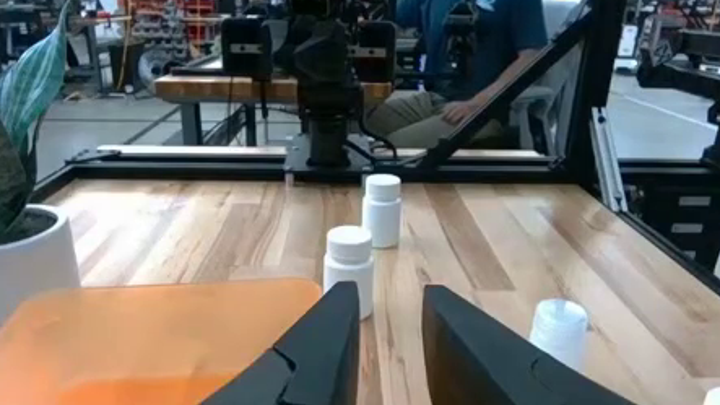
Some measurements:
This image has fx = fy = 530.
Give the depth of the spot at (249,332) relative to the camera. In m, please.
0.362 m.
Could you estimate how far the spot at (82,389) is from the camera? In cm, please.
33.9 cm.
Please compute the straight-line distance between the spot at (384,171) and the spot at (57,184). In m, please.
0.445 m.
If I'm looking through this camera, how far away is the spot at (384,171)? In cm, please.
75.8 cm.
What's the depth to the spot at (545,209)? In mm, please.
678 mm.
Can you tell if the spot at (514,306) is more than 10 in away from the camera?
Yes.
